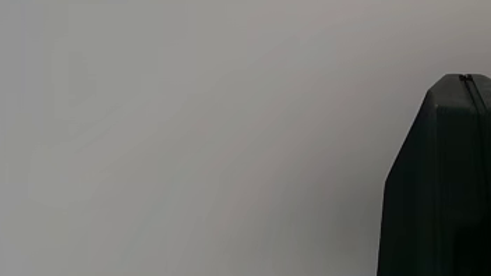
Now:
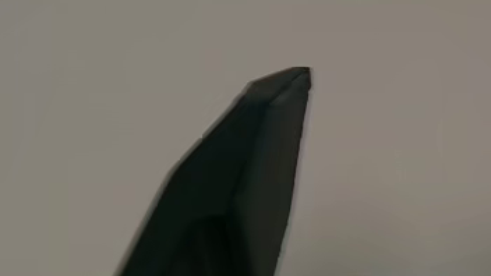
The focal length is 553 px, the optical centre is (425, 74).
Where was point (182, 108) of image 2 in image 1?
out of view
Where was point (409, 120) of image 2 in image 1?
out of view
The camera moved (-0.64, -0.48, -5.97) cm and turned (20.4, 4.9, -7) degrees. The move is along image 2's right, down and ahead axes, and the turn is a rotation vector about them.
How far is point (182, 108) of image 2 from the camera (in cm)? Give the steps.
Same point in image 1: out of view, so can't triangulate
Estimated depth ≈ 26.2 cm
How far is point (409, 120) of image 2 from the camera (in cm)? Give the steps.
Same point in image 1: out of view, so can't triangulate
Estimated depth ≈ 24.3 cm
